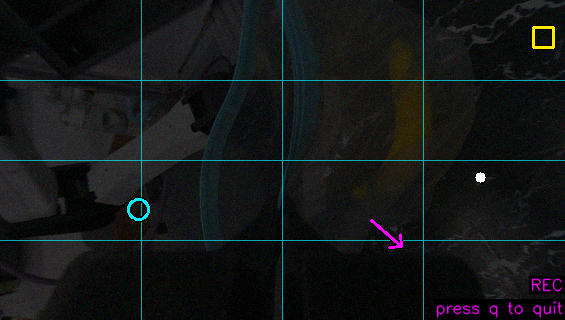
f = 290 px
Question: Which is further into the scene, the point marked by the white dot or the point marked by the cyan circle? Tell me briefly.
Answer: That would be the point marked by the cyan circle.

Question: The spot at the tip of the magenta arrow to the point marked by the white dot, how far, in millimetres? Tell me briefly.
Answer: Roughly 115 mm.

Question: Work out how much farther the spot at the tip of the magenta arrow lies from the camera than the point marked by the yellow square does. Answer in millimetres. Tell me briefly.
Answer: It's 84 mm farther away.

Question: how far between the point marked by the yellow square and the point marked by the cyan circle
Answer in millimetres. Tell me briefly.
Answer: Close to 1344 mm.

